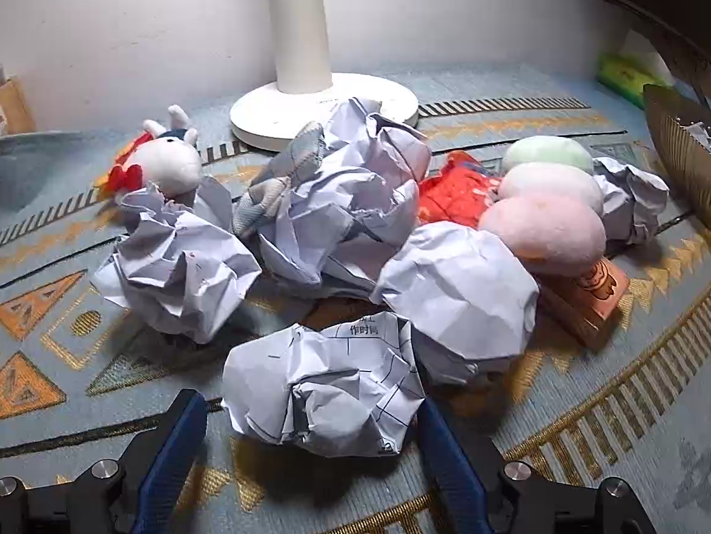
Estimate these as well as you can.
The width of the crumpled paper ball is 3.7 centimeters.
Measured along its longest side, the crumpled paper ball is about 6.0 centimeters.
Measured from the camera, the farther of the white lamp and the crumpled paper ball is the white lamp.
From where the picture was taken, the red packet is about 16.8 centimeters away.
In this photo, of the plush bunny and the orange box, the one closer to the camera is the orange box.
